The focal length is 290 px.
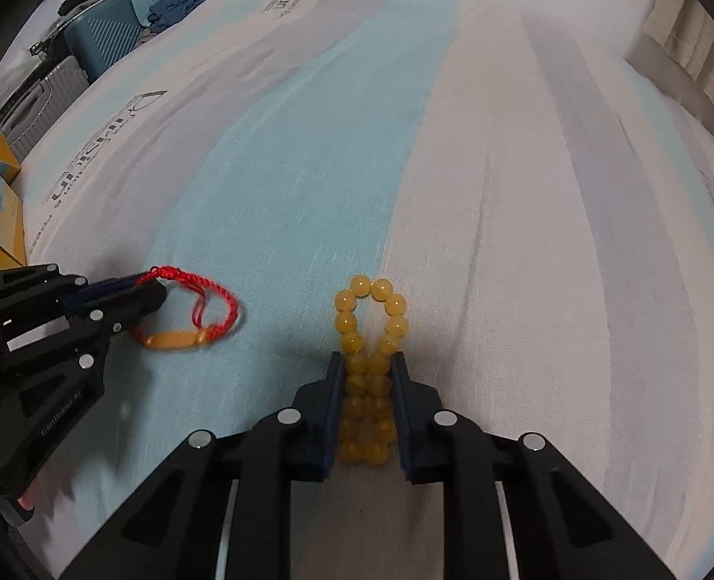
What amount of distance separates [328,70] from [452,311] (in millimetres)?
274

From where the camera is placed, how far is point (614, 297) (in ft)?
0.453

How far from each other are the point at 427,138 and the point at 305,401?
19.3cm

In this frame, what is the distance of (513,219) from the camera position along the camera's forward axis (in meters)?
0.161

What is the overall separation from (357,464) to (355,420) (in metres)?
0.019

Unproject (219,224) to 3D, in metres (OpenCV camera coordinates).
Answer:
(-0.082, -0.039, 0.156)

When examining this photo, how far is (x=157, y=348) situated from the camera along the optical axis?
0.405ft

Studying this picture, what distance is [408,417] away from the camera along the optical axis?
0.081 meters

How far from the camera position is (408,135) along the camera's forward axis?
0.631ft

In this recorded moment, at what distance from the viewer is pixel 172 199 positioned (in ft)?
0.545

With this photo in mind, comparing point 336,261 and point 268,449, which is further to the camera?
point 336,261

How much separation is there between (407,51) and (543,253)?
0.301 m

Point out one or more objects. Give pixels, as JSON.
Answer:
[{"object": "red bracelet", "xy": [223, 301]}, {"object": "yellow bead bracelet", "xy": [360, 286]}]

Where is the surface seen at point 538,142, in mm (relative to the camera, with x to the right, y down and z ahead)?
(162, -135, 202)

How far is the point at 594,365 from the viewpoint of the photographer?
4.71 inches

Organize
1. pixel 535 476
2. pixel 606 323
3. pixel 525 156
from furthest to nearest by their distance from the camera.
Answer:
pixel 525 156, pixel 606 323, pixel 535 476

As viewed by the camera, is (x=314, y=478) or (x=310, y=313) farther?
(x=310, y=313)

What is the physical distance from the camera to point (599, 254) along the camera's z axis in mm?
152
